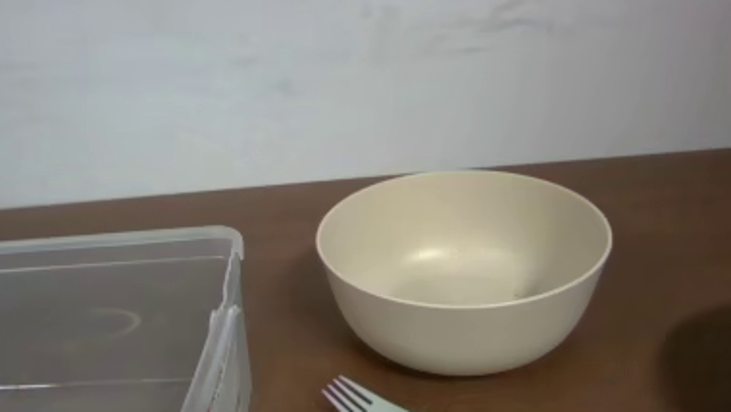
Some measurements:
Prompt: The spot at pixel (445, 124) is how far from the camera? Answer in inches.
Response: Estimated at 25.5 in.

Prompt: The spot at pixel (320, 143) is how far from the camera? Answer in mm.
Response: The depth is 646 mm.

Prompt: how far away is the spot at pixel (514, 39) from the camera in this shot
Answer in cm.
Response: 61.8 cm.

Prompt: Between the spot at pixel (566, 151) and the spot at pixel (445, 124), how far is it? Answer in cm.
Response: Estimated: 12.8 cm.

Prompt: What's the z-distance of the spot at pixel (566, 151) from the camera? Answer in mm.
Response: That's 666 mm.

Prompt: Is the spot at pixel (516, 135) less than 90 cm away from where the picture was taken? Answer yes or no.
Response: yes

